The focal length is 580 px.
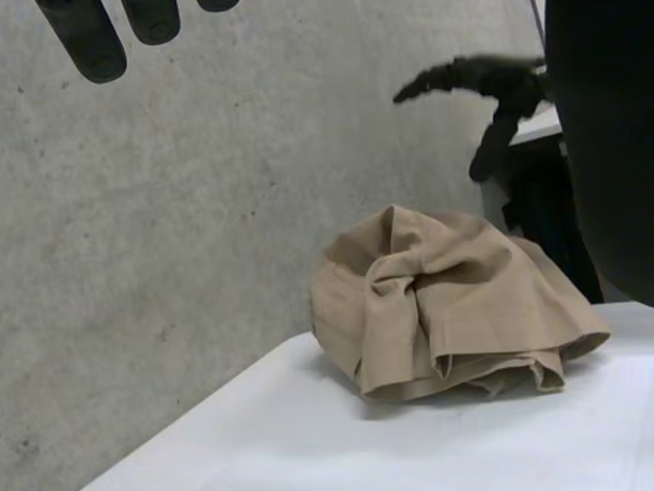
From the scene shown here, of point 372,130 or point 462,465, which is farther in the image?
point 372,130

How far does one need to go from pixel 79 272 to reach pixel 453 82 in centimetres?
47.3

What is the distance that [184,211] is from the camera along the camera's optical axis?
0.812 meters

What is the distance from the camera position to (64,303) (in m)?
0.658

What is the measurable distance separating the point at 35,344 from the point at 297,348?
1.213ft

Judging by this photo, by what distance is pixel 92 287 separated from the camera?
0.688m

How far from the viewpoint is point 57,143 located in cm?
67.5

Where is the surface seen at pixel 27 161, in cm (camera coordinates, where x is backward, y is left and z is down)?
(-64.4, 34.1, -9.6)

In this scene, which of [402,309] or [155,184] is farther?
[155,184]

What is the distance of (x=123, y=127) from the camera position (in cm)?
75.1

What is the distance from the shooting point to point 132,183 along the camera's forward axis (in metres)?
0.750

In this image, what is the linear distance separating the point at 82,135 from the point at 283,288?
0.401 meters

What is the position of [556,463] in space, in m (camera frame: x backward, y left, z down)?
(-0.424, -0.167, 0.158)

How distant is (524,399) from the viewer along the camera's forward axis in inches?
20.56

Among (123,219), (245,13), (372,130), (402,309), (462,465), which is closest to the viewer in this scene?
(462,465)

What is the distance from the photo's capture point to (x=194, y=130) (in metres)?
0.847

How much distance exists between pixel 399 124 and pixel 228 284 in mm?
671
